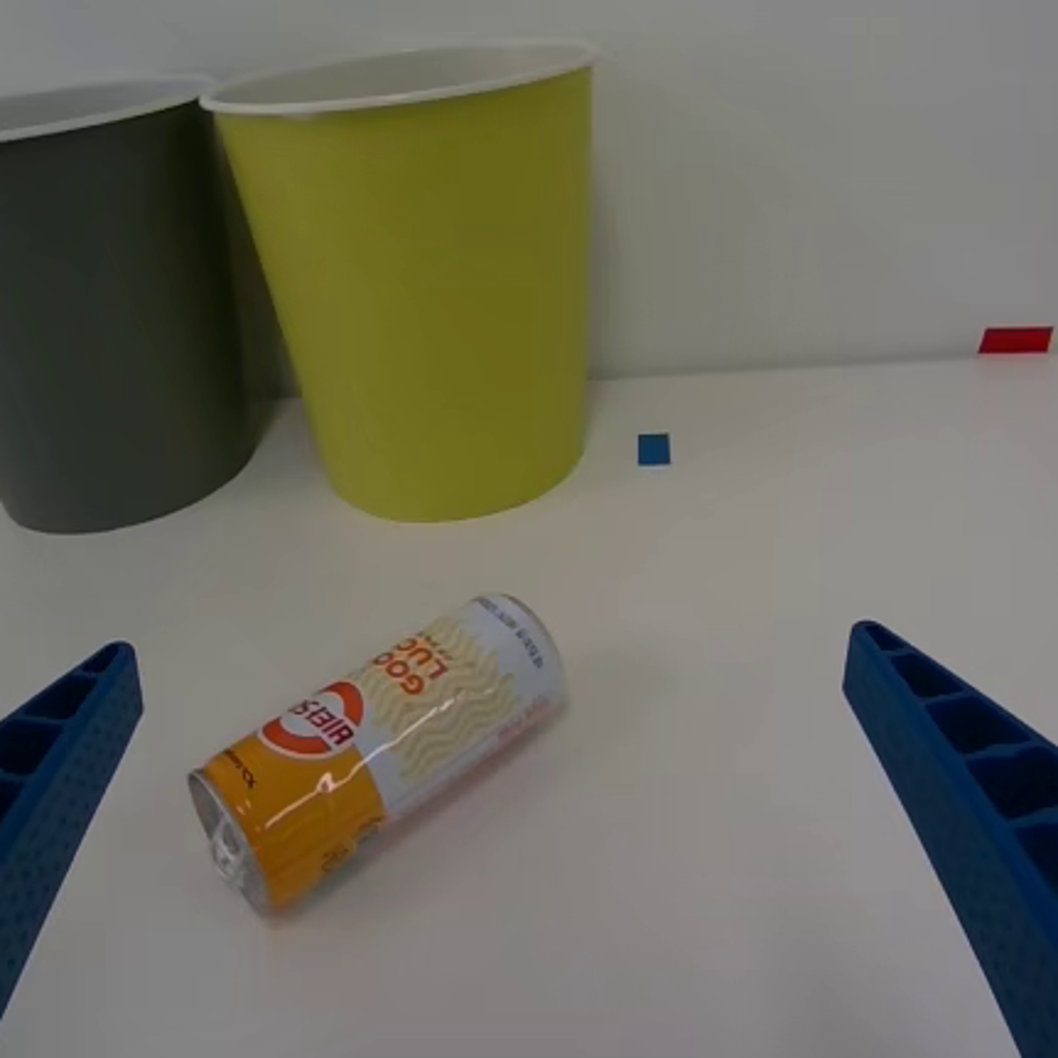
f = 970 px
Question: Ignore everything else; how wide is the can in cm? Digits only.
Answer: 5.2

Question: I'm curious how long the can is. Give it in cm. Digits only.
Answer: 13.8

